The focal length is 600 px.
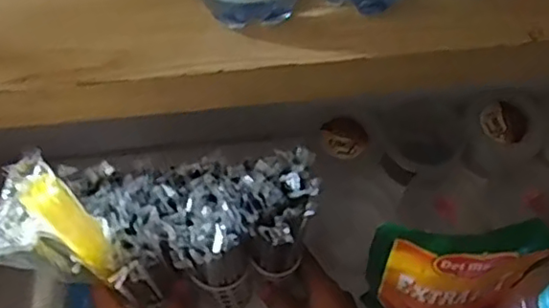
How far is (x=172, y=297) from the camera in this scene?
518 mm

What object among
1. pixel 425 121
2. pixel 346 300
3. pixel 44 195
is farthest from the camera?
pixel 425 121

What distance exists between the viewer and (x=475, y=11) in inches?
17.08

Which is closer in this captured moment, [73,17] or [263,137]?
[73,17]

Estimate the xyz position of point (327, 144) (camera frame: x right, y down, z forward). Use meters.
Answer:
(0.057, -0.010, 0.655)

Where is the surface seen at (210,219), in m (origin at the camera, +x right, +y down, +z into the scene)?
(-0.047, 0.048, 0.450)

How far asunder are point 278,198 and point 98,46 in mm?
175

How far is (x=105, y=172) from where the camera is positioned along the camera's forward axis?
1.516 ft

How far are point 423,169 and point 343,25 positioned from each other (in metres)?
0.268

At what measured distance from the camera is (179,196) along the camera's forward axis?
1.513ft

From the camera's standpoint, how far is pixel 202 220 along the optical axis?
450mm

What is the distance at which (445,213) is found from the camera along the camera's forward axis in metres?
0.618

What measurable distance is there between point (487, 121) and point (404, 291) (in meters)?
0.261

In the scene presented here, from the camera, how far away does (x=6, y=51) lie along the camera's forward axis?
17.60 inches

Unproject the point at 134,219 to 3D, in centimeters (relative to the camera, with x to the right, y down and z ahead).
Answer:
(-10.3, 4.8, 45.1)

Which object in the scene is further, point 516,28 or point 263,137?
point 263,137

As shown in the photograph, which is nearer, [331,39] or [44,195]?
[44,195]

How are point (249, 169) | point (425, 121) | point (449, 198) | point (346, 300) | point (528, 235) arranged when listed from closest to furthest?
point (528, 235)
point (249, 169)
point (346, 300)
point (449, 198)
point (425, 121)

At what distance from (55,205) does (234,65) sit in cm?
15.0

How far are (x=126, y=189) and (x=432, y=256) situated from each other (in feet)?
0.764

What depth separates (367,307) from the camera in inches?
25.12

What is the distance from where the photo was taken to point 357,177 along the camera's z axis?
66.8 centimetres

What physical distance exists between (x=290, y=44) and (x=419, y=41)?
9.1cm
